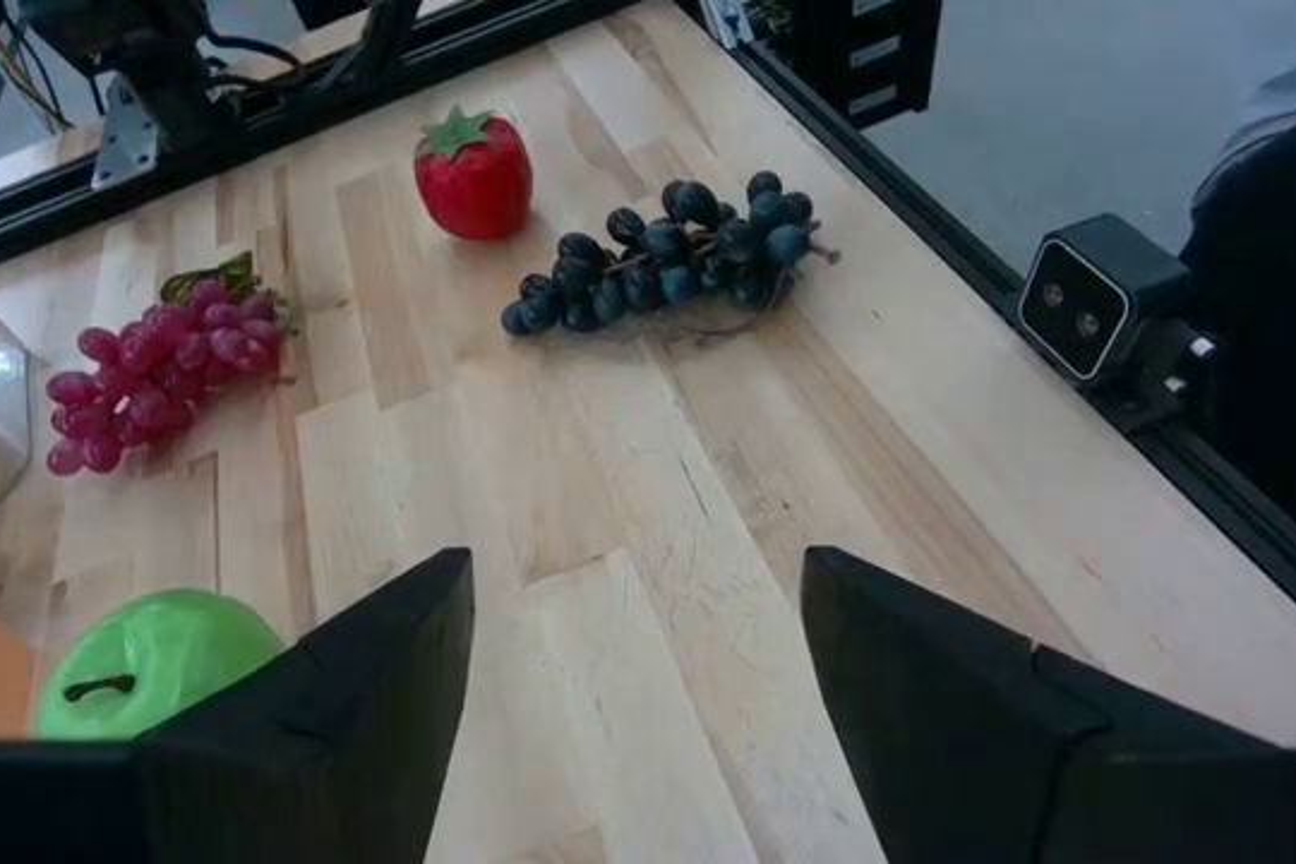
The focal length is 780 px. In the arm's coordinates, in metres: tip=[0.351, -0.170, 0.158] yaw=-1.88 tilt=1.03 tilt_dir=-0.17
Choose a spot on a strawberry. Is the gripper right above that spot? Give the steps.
Strawberry: at (474, 176)
Spot straight below the gripper: (727, 829)
Gap right in the picture ≈ -0.090 m
Gap up in the picture ≈ 0.305 m
Picture right, in the arm's axes = (cos(yaw), sin(yaw)) = (cos(-1.88), sin(-1.88)) = (-0.304, -0.953)
Picture up, in the arm's axes = (-sin(yaw), cos(yaw)) = (0.953, -0.304)
Move = gap right × picture right + gap up × picture up = -0.090 × (-0.304, -0.953) + 0.305 × (0.953, -0.304) = (0.318, -0.007) m
Goal = tip + move = (0.351, -0.170) + (0.318, -0.007) = (0.669, -0.177) m
Distance to move = √(0.318² + (-0.007)²) = 0.318 m
Lined up (within 0.02 m)? 0.318 ≥ 0.02, so no
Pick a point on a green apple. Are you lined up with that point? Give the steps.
Green apple: at (157, 668)
Spot straight below the gripper: (727, 829)
Gap right in the picture ≈ -0.172 m
Gap up in the picture ≈ 0.042 m
Picture right, in the arm's axes = (cos(yaw), sin(yaw)) = (cos(-1.88), sin(-1.88)) = (-0.304, -0.953)
Picture up, in the arm's axes = (-sin(yaw), cos(yaw)) = (0.953, -0.304)
Move = gap right × picture right + gap up × picture up = -0.172 × (-0.304, -0.953) + 0.042 × (0.953, -0.304) = (0.092, 0.151) m
Goal = tip + move = (0.351, -0.170) + (0.092, 0.151) = (0.443, -0.019) m
Distance to move = √(0.092² + 0.151²) = 0.177 m
Lined up (within 0.02 m)? 0.177 ≥ 0.02, so no
